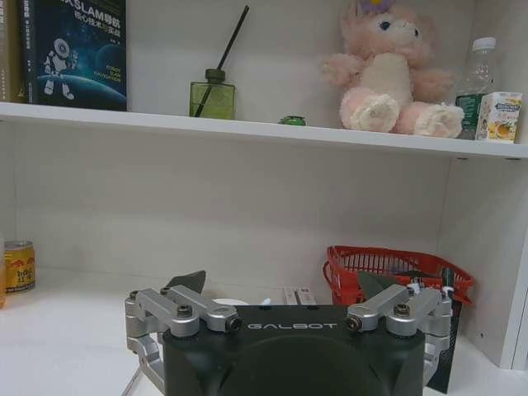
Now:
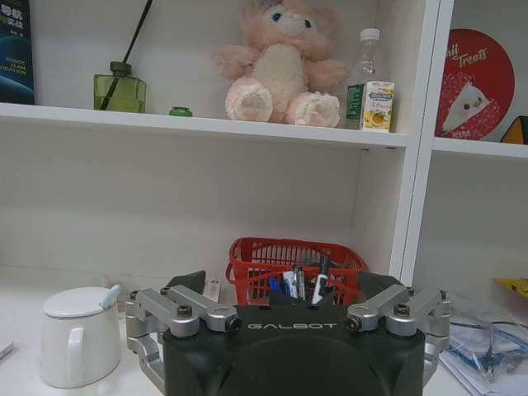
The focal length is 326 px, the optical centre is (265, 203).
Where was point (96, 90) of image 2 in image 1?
[192, 97]
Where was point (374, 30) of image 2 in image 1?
[490, 39]
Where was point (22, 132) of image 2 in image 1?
[111, 139]
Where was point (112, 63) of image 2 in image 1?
[208, 71]
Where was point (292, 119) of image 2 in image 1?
[409, 129]
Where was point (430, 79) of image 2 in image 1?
out of view
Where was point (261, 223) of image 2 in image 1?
[348, 232]
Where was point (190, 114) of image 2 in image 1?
[304, 123]
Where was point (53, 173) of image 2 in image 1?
[139, 180]
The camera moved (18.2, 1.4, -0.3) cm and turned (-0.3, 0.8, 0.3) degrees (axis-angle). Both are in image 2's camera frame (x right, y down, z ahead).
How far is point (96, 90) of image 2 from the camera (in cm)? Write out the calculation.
In image 1: (192, 97)
Lens distortion: small
With the camera's turn undone = (192, 97) rotated by (0.3, -0.8, -0.3) degrees = (187, 95)
Shift in x = 187 - 96 = 91 px
Pixels from centre = 187 - 265 = -78 px
Depth = (focal length * move right - pixels from centre * move ahead) / shift = (326 * 18.2 - (-78) * (-0.3)) / 91 = (5933.2 - 23.4) / 91 = 5909.8 / 91 = 64.9 cm
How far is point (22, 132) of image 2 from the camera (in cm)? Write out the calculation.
In image 1: (111, 139)
Lens distortion: small
With the camera's turn undone = (111, 139) rotated by (0.3, -0.8, -0.3) degrees = (105, 138)
Shift in x = 105 - 22 = 83 px
Pixels from centre = 105 - 265 = -160 px
Depth = (focal length * move right - pixels from centre * move ahead) / shift = (326 * 18.2 - (-160) * (-0.3)) / 83 = (5933.2 - 48) / 83 = 5885.2 / 83 = 70.9 cm
